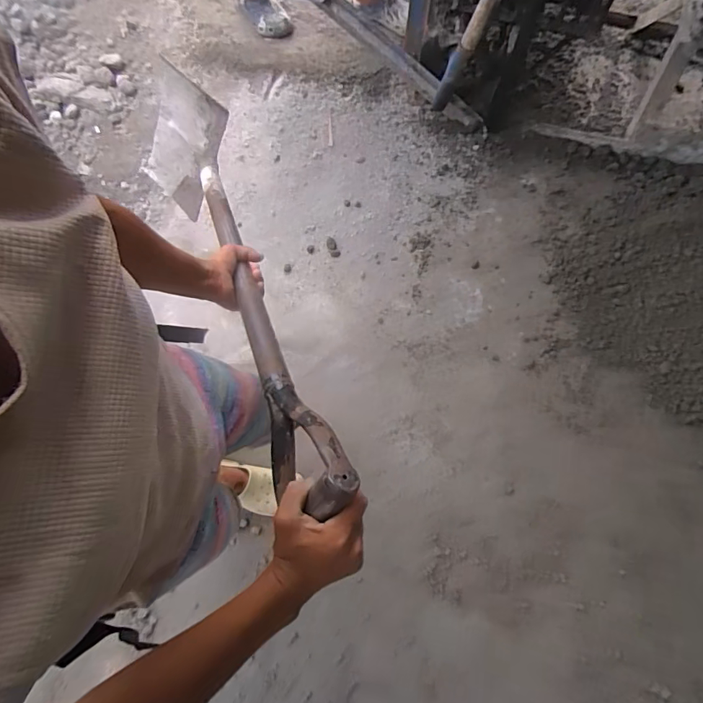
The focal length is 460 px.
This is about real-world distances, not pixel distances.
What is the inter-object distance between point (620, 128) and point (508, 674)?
1648 mm

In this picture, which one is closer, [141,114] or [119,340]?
[119,340]

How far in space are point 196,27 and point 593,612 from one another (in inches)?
89.99

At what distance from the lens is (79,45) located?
174.2 centimetres

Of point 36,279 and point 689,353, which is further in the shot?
point 689,353

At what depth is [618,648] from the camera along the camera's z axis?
1095 millimetres

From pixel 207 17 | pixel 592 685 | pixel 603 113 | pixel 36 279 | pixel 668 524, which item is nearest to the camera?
pixel 36 279

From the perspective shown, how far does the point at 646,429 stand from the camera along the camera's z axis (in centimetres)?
126.2

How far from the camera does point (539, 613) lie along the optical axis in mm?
1119

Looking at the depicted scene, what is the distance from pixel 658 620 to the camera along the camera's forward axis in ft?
3.660

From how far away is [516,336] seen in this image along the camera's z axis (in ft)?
4.379

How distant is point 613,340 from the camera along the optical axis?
1338 millimetres

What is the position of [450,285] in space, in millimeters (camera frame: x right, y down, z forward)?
(295, -196, 1374)

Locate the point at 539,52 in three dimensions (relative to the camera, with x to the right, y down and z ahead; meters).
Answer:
(0.631, -1.003, 1.554)

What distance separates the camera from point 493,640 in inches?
42.91

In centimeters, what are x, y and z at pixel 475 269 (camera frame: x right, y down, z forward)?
(37.4, -24.8, 140.0)

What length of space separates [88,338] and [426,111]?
160.2 centimetres

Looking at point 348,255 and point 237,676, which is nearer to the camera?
point 237,676

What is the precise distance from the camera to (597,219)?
145.9 cm

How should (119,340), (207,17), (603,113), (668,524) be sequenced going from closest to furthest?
(119,340)
(668,524)
(603,113)
(207,17)

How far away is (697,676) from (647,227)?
45.82 inches

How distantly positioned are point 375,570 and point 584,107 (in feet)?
5.362

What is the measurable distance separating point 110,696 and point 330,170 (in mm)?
1443
